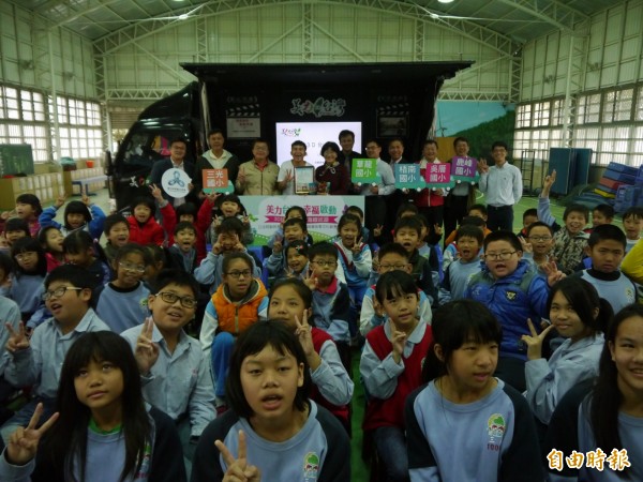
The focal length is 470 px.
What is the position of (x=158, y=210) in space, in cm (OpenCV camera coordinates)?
(-202, -38, 585)

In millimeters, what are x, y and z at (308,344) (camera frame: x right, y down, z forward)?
(-62, 476, 2176)

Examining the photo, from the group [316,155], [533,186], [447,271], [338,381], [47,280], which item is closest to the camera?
[338,381]

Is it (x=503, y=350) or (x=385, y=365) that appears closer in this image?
(x=385, y=365)

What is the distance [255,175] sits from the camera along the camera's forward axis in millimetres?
6137

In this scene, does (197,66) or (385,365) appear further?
(197,66)

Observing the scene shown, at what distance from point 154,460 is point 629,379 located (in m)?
1.75

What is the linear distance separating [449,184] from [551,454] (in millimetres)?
4627

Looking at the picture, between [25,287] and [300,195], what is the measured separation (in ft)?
9.73

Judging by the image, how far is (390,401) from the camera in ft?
8.27

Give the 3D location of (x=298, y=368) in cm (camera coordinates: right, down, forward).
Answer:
(-8, 44, 161)

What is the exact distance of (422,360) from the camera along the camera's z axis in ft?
8.27

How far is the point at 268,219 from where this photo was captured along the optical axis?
5.46 meters

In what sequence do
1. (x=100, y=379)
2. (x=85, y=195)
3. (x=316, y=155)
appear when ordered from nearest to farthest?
(x=100, y=379) < (x=85, y=195) < (x=316, y=155)

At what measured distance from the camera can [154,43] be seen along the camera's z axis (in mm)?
21875

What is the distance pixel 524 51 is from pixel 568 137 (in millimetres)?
5959

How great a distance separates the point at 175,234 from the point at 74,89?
19531mm

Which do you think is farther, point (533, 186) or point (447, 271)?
point (533, 186)

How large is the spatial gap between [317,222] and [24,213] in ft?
10.6

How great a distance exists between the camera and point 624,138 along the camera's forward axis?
15672mm

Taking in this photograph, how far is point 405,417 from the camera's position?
6.11 ft

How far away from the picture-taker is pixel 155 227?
4.84 m

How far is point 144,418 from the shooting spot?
1797 millimetres
